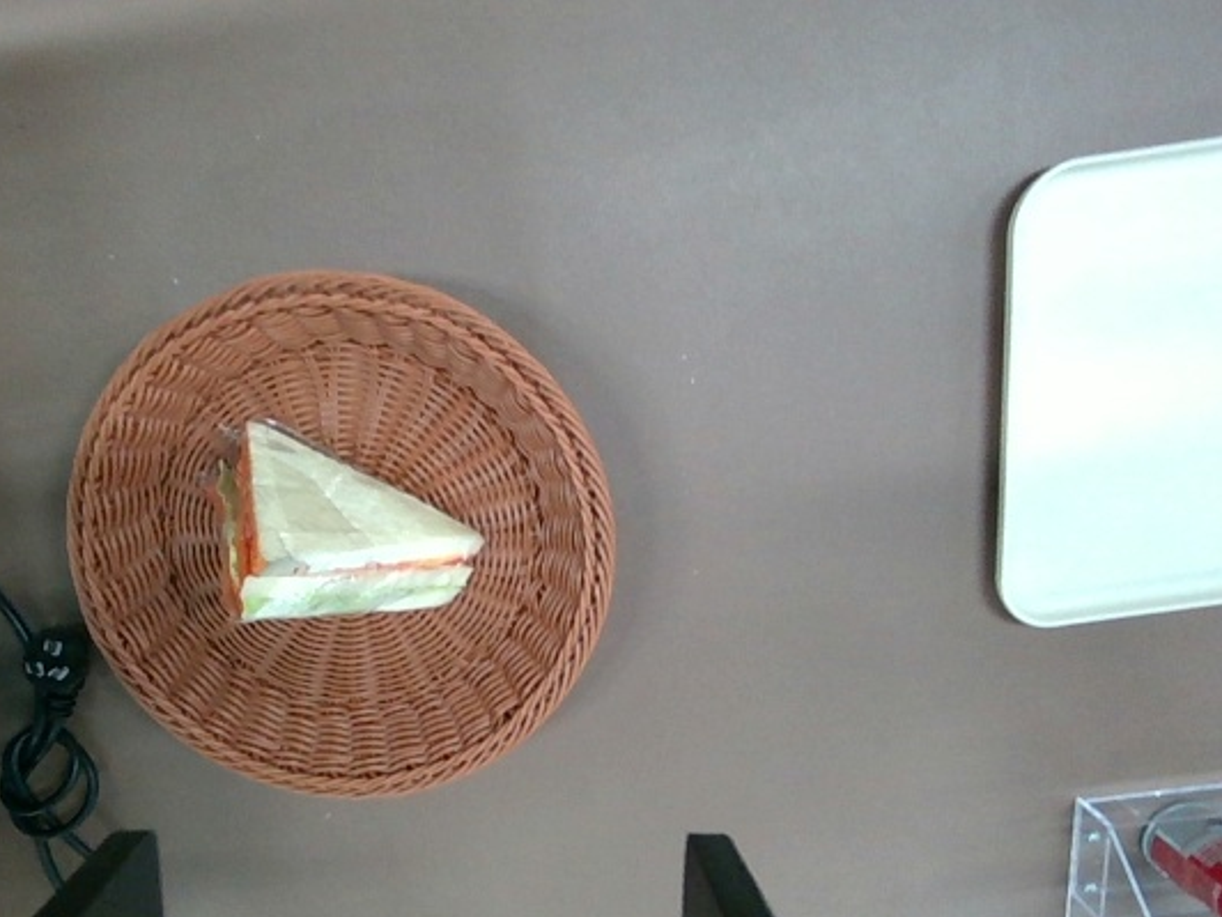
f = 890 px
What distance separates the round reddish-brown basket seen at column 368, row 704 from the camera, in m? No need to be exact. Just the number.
0.55
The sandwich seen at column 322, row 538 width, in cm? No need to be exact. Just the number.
12
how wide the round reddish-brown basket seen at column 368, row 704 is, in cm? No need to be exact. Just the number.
29
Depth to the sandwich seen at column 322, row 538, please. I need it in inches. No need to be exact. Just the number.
17
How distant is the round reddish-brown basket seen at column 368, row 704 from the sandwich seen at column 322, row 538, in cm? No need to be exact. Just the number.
16
